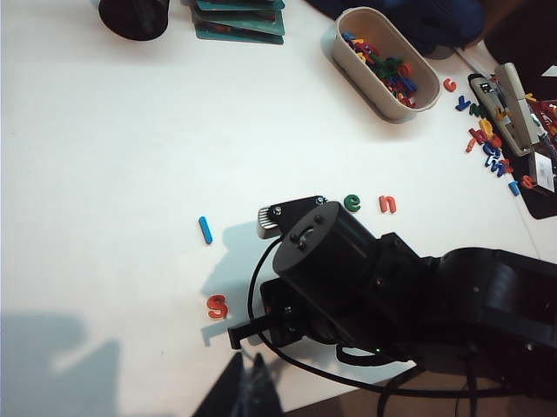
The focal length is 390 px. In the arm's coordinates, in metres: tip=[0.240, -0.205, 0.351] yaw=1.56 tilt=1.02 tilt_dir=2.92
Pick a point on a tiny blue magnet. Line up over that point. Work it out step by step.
Tiny blue magnet: at (204, 225)
Where the gripper would land: (159, 400)
Gap right in the picture ~ 0.018 m
Gap up in the picture ~ 0.174 m
Picture right, in the arm's axes = (cos(yaw), sin(yaw)) = (cos(1.56), sin(1.56)) = (0.011, 1.000)
Picture up, in the arm's axes = (-sin(yaw), cos(yaw)) = (-1.000, 0.011)
Move = gap right * picture right + gap up * picture up = 0.018 * (0.011, 1.000) + 0.174 * (-1.000, 0.011) = (-0.174, 0.020) m
Target = tip + move = (0.240, -0.205) + (-0.174, 0.020) = (0.066, -0.185) m
Length of the move = sqrt((-0.174)**2 + 0.020**2) = 0.175 m
Already lined up (within 0.02 m)? 0.175 >= 0.02, so no
